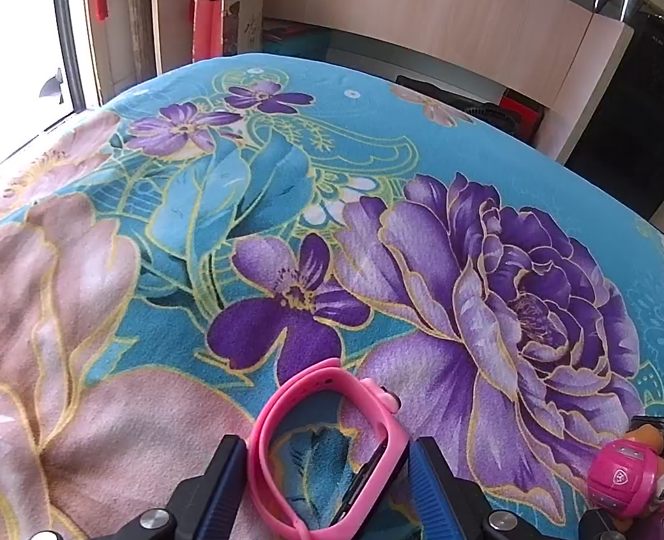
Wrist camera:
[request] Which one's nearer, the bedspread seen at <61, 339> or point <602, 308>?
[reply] That's the bedspread seen at <61, 339>.
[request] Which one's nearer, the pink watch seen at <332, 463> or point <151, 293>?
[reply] That's the pink watch seen at <332, 463>.
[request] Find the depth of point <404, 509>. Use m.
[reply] Close to 0.113 metres.
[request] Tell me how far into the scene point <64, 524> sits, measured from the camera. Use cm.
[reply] That's 8.6 centimetres.
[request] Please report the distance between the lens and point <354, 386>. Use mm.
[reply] 135 millimetres, roughly.
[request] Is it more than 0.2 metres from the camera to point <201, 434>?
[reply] No.
